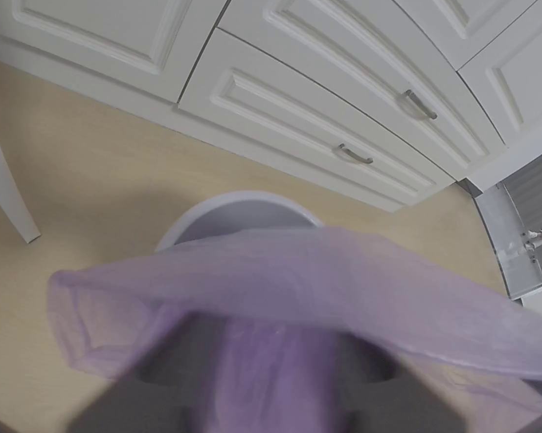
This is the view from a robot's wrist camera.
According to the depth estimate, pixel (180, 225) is eight inches from the camera.
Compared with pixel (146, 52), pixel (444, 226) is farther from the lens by thirty-four inches.
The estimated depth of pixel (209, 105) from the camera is seventeen inches.
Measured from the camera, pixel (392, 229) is thirty-four inches away.
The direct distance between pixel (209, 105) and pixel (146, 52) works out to six inches.
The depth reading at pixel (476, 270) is forty-nine inches.
